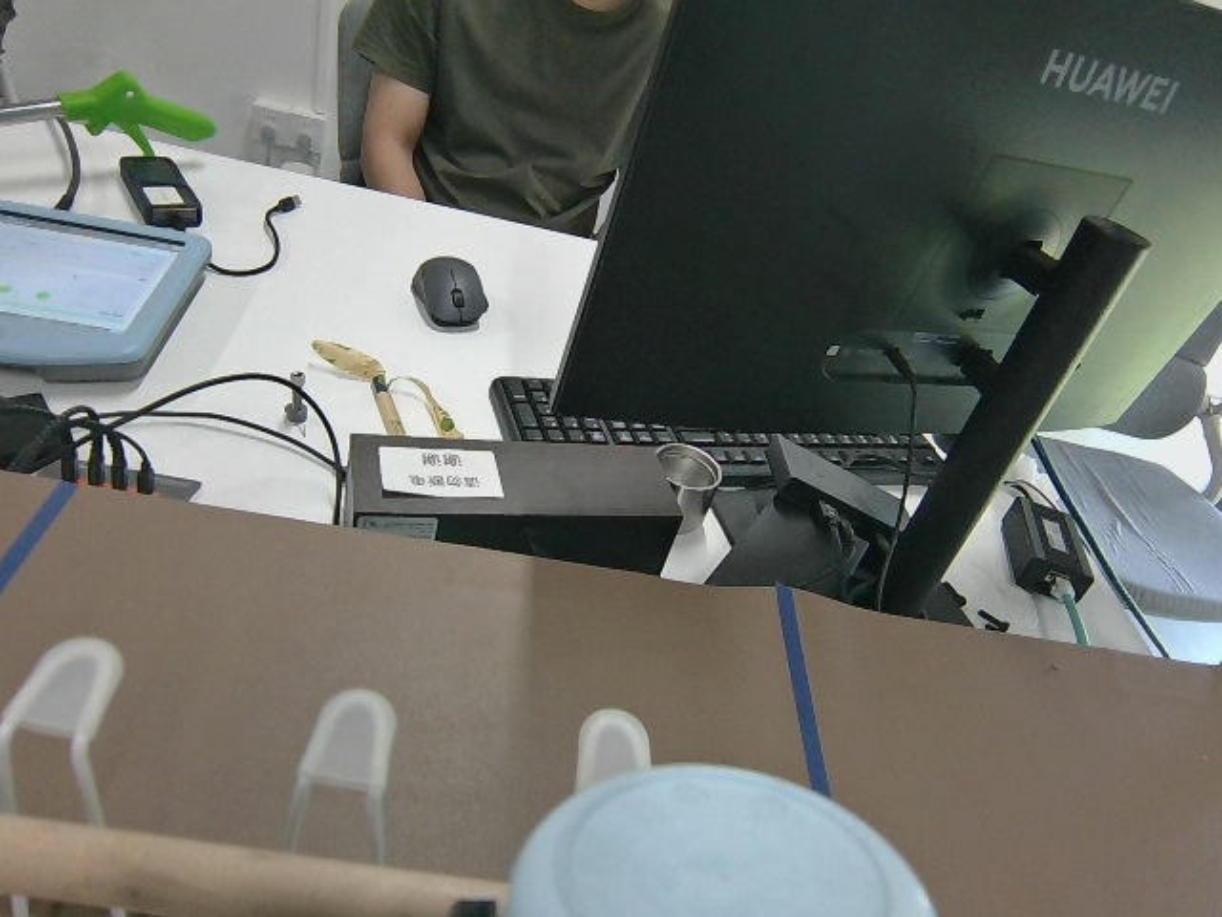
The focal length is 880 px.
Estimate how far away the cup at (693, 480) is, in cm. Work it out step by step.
Actual span: about 6.3 cm
Endpoints: (683, 443), (704, 515)
Span in pixels = sqrt((704 - 683)^2 + (515 - 443)^2) = 75 px
Depth = focal length * actual span / span in pixels = 880 * 6.3 / 75 = 73.9 cm
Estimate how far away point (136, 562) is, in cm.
43.4
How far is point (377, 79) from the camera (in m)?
1.252
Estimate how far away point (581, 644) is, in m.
0.464
